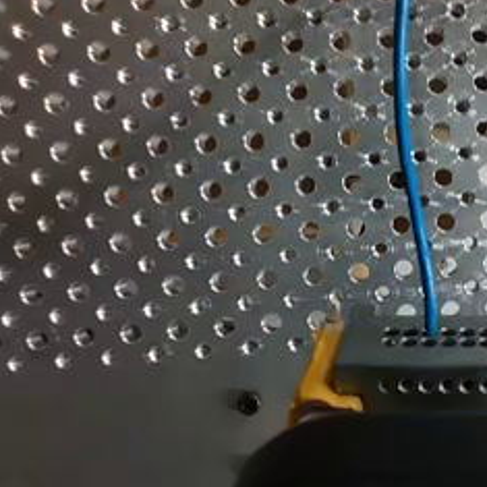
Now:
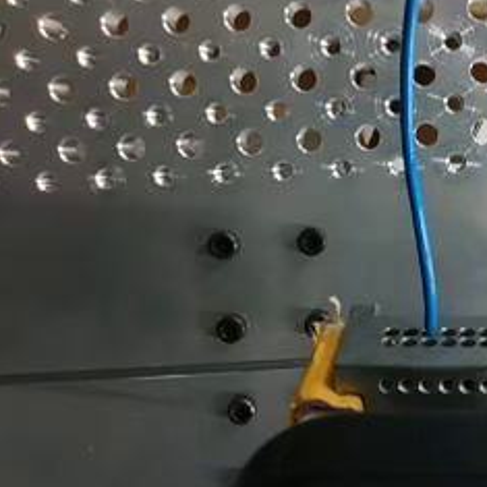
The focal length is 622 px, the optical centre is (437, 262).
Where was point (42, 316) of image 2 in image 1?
[102, 463]
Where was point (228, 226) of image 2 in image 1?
[253, 389]
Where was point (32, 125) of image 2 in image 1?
[100, 316]
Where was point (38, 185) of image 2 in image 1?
[103, 361]
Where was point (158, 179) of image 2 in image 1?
[198, 354]
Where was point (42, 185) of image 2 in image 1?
[107, 361]
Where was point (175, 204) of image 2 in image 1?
[211, 373]
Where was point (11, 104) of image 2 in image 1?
[84, 301]
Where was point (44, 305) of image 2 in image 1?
[104, 455]
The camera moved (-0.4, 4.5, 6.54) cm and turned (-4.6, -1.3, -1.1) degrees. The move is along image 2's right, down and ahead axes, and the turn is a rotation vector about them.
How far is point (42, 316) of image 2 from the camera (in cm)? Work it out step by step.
Match in image 1: (102, 463)
Lens distortion: small
Corrected for the turn = (102, 463) rotated by (4.6, 1.3, 1.1) degrees = (124, 401)
Shift in y = 401 - 316 = 85 px
Pixels from centre = 401 - 262 = 139 px
Depth = (focal length · move down - pixels from centre · move ahead) / shift = (622 · 4.5 - 139 · 6.54) / 85 = (2799 - 909.06) / 85 = 1889.94 / 85 = 22.2 cm
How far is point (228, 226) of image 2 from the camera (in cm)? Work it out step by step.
Match in image 1: (253, 389)
Lens distortion: small
Corrected for the turn = (253, 389) rotated by (4.6, 1.3, 1.1) degrees = (269, 334)
Shift in y = 334 - 226 = 108 px
Pixels from centre = 334 - 262 = 72 px
Depth = (focal length · move down - pixels from centre · move ahead) / shift = (622 · 4.5 - 72 · 6.54) / 108 = (2799 - 470.88) / 108 = 2328.12 / 108 = 21.6 cm
